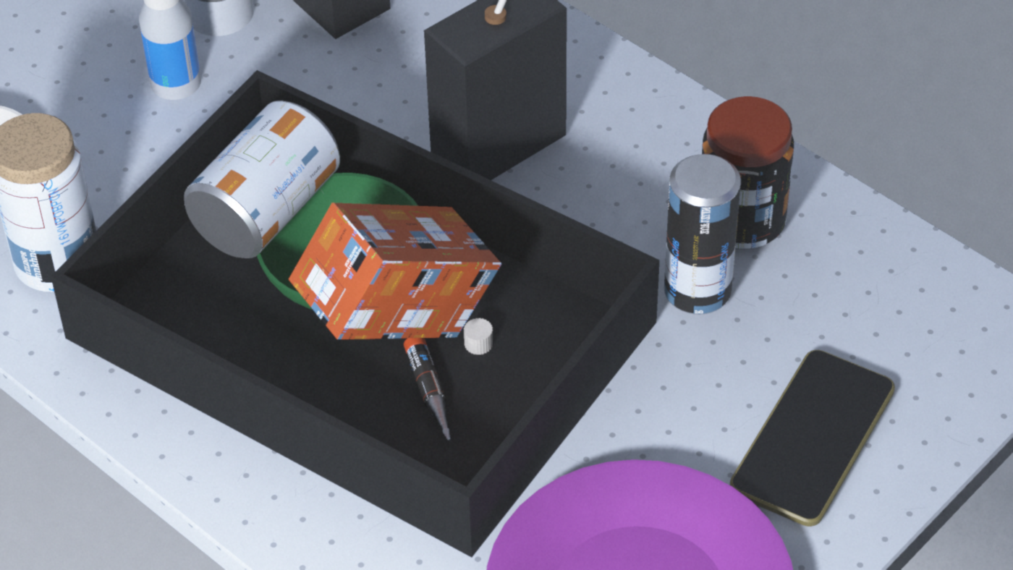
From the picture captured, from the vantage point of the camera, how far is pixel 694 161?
1862 millimetres

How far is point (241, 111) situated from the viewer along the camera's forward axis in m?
2.008

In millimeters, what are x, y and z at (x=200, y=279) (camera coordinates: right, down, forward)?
(-242, -4, 1967)

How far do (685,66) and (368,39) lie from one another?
4.313 ft

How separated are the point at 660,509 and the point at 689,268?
0.648 feet

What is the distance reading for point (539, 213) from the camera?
1.914 metres

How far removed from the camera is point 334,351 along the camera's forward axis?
1.918m

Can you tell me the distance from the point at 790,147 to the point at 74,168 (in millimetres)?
549

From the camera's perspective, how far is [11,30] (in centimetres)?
215.7

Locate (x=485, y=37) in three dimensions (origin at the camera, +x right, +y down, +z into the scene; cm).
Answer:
(-1.6, -19.3, 193.0)

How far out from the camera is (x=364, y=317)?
5.851 feet

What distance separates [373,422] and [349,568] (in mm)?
130

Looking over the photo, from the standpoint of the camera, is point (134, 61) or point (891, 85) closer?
point (134, 61)

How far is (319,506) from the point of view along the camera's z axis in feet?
5.997

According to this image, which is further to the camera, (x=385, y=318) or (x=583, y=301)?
(x=583, y=301)

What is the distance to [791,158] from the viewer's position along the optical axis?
192.5 centimetres

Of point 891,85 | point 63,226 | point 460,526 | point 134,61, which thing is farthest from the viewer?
point 891,85
